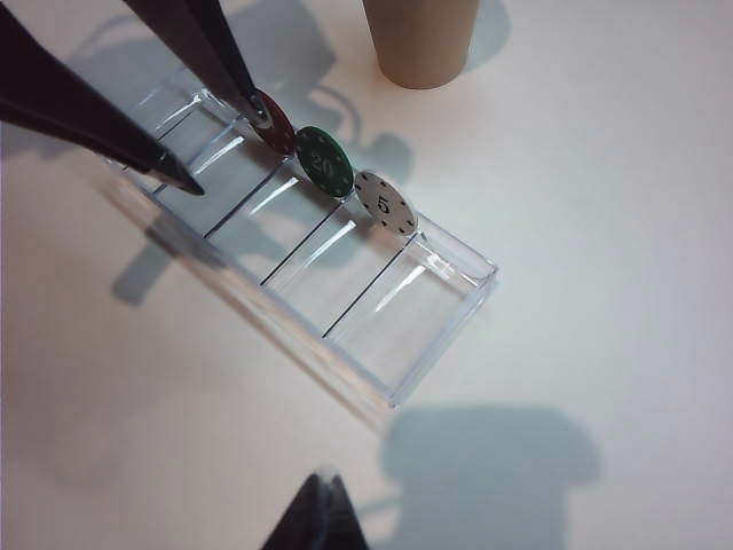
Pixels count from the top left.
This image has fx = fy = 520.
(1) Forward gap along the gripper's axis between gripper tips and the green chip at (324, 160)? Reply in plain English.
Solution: The gripper's remaining advance to be level with the green chip at (324, 160) is 0.185m.
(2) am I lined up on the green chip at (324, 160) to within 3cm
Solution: yes
